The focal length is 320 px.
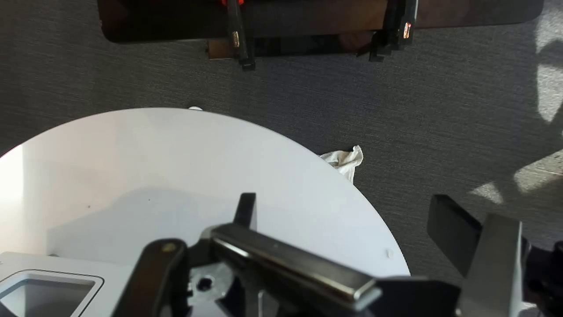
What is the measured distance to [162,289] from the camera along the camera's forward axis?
9.2 centimetres

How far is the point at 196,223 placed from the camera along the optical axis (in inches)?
23.44

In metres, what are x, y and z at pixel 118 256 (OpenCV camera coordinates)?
(-0.311, 0.181, 0.611)

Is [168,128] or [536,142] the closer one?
[168,128]

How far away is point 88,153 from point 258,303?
23.30 inches

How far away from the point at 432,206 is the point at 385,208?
4.265ft

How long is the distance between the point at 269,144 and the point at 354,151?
805mm

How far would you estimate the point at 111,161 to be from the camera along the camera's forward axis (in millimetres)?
577

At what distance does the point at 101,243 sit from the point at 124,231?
51 millimetres

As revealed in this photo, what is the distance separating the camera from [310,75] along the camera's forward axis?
1.255 meters

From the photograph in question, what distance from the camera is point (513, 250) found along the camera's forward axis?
104 millimetres

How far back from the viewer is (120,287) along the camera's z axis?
1.572ft

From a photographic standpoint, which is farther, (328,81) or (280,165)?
(328,81)

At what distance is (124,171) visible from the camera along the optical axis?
58.0 cm

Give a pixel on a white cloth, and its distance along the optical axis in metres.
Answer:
(345,160), 1.308 metres

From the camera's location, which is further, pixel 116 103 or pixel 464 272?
pixel 116 103

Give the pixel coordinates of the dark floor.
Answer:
(440, 101)

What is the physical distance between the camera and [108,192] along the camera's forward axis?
0.588 m

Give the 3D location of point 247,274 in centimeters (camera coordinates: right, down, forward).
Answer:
(-1.0, 3.3, 9.4)
